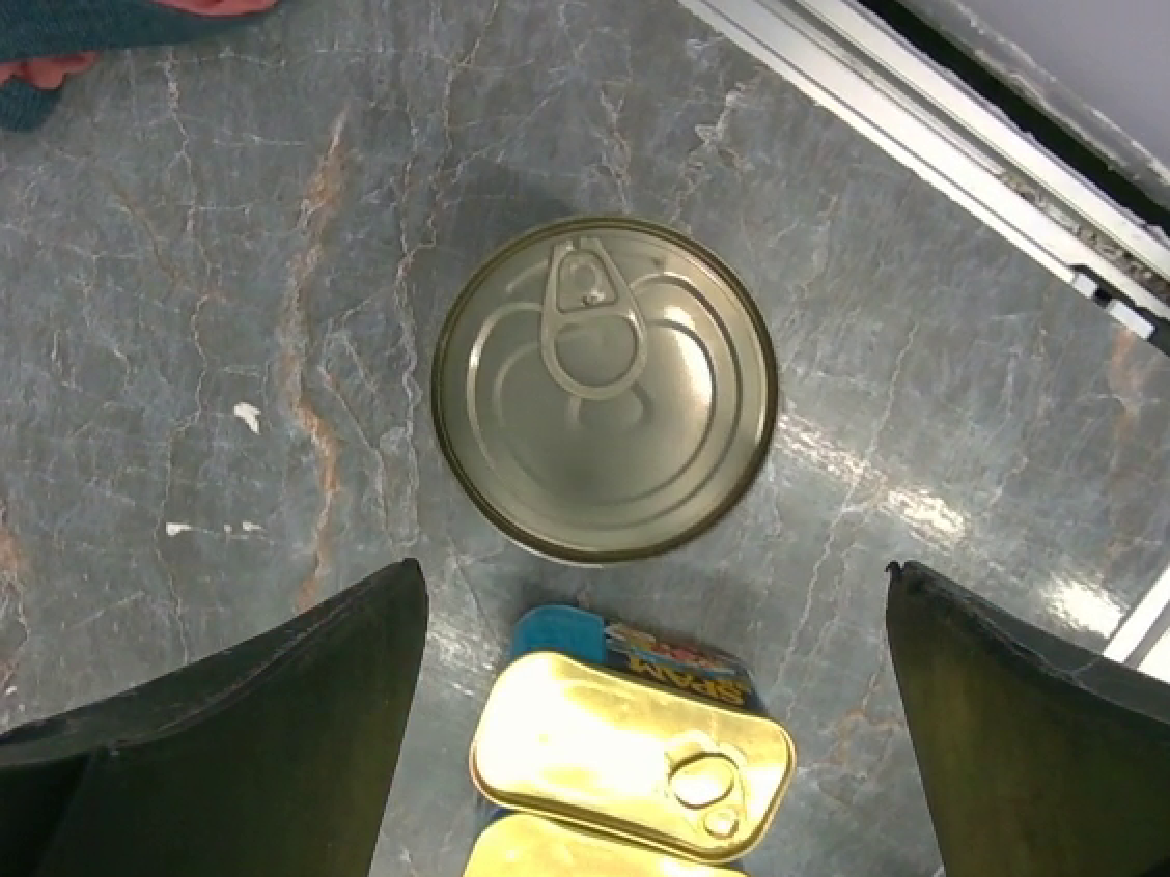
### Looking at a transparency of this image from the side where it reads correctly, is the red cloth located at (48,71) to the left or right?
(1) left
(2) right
(1)

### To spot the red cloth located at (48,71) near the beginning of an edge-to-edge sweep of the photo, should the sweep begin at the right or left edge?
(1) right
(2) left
(2)

